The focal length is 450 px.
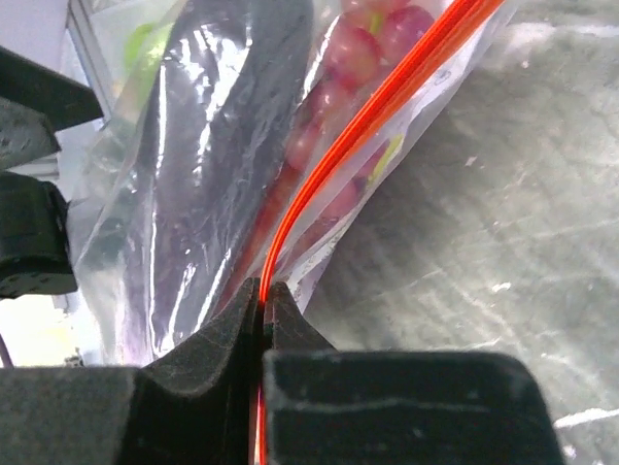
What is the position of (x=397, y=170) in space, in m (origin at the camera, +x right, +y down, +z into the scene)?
(0.037, -0.026, 0.192)

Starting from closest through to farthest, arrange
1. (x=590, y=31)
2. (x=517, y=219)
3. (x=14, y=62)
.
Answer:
(x=590, y=31) < (x=517, y=219) < (x=14, y=62)

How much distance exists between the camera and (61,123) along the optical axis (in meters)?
0.20

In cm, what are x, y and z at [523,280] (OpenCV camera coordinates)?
(7.4, 1.7, 16.0)

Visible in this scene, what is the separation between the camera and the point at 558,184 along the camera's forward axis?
0.481ft

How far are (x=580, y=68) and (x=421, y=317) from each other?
0.355 ft

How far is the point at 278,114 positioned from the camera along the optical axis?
138 millimetres

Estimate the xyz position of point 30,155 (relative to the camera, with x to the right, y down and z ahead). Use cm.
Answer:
(-9.0, -2.5, 13.8)

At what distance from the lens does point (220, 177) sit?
141 millimetres

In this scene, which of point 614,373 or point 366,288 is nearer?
point 614,373

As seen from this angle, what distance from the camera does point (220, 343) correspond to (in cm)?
8.8

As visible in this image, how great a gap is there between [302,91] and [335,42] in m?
0.02

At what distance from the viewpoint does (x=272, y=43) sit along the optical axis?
138mm

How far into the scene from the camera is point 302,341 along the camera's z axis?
3.51 inches

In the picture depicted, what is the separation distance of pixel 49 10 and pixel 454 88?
1.687 feet

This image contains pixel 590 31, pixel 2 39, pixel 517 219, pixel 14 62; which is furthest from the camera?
pixel 2 39

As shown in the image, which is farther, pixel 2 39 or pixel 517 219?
pixel 2 39

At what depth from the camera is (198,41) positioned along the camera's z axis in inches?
5.59

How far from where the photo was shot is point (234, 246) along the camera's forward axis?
14.2cm

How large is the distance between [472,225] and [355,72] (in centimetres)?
7.3

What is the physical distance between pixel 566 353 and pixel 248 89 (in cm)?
13.5

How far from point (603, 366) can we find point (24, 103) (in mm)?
246
